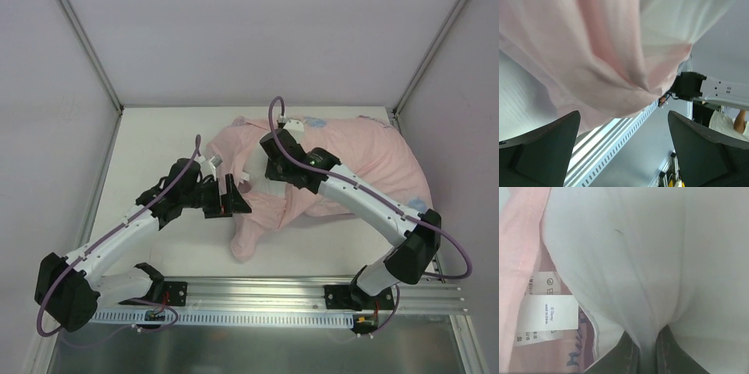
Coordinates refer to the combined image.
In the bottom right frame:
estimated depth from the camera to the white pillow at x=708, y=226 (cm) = 16.2
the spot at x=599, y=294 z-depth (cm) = 15.7
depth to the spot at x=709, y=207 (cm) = 16.2
